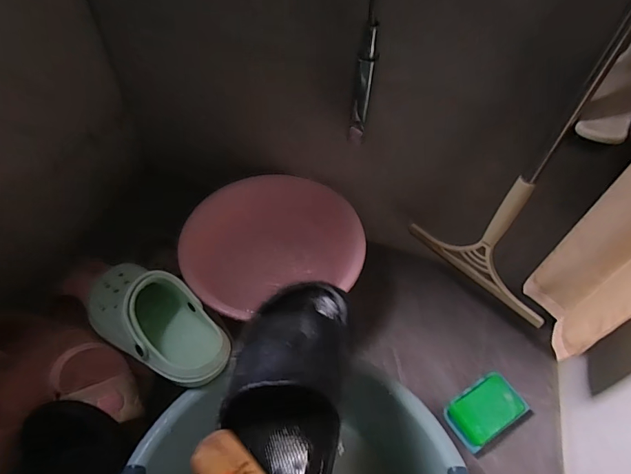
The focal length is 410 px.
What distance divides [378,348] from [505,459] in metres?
0.240

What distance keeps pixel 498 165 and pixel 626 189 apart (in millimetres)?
181

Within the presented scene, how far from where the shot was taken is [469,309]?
0.746 metres

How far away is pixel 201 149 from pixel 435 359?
61.9 cm

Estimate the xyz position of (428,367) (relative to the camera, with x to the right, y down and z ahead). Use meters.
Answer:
(0.189, 0.218, 0.677)

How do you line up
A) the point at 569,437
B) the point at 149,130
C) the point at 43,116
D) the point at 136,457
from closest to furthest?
the point at 136,457 < the point at 569,437 < the point at 43,116 < the point at 149,130

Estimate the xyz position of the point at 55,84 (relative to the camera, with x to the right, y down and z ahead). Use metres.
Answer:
(-0.431, -0.253, 0.671)

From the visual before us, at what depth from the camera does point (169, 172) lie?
86.7 cm

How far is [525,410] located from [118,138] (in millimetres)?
862

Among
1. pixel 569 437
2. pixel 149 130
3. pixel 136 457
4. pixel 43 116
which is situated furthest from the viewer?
pixel 149 130

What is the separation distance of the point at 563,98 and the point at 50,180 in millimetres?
789

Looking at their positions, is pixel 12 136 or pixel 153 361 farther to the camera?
pixel 12 136

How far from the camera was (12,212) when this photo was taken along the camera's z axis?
0.668 meters

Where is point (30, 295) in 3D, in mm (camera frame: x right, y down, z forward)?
(-508, 104, 723)

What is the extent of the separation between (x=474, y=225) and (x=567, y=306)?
0.186m

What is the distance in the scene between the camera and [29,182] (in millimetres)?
683

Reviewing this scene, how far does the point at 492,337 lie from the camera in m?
0.715

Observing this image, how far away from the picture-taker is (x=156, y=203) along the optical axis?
879mm

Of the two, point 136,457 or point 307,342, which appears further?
point 136,457

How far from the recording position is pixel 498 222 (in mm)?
563

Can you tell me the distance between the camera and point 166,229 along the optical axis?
2.948 feet

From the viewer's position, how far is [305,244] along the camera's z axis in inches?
31.05
